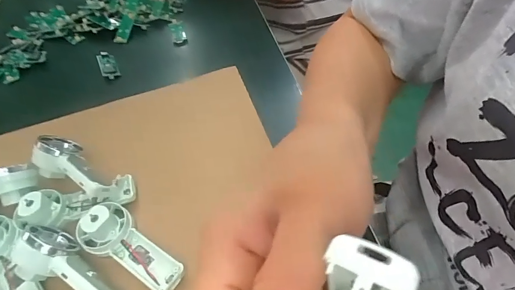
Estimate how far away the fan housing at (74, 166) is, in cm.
29.7
